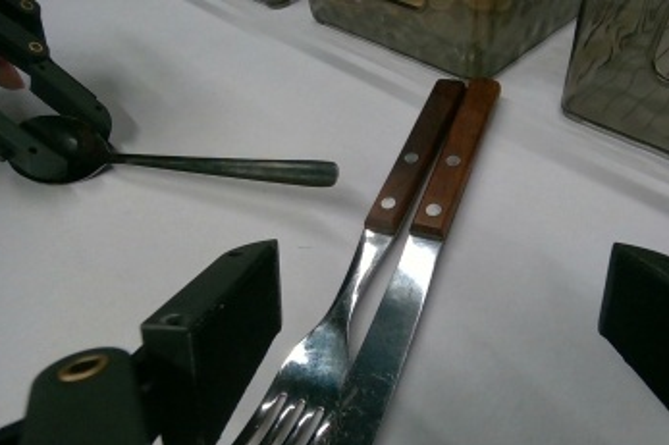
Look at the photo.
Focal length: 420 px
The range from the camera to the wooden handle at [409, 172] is 7 in.
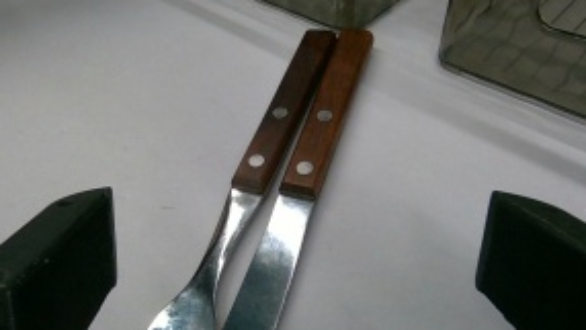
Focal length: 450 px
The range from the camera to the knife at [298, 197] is 6 in.
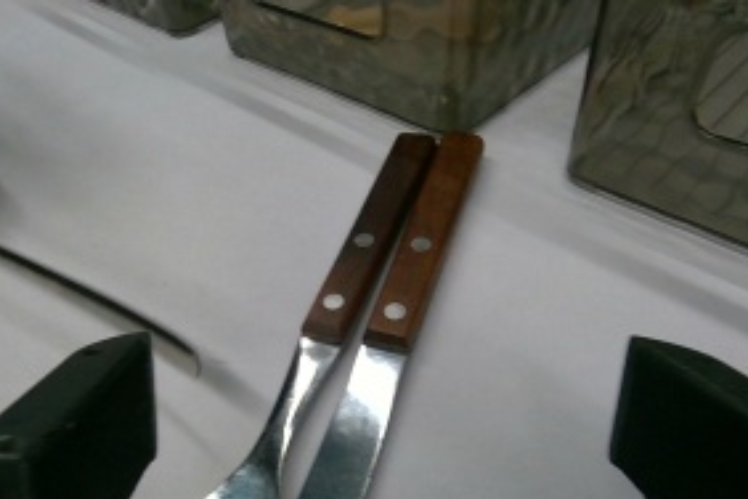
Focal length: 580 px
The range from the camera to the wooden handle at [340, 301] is 7 in.
